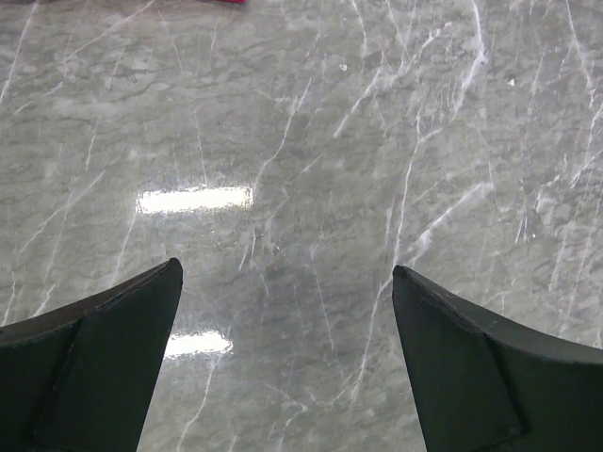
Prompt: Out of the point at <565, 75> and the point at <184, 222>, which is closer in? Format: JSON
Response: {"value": "point at <184, 222>"}

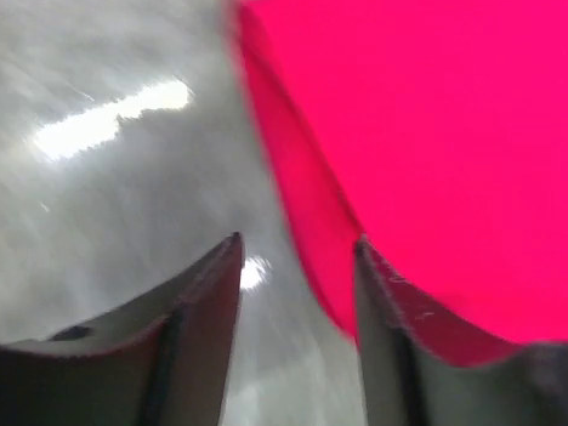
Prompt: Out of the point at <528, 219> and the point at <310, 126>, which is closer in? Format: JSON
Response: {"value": "point at <310, 126>"}

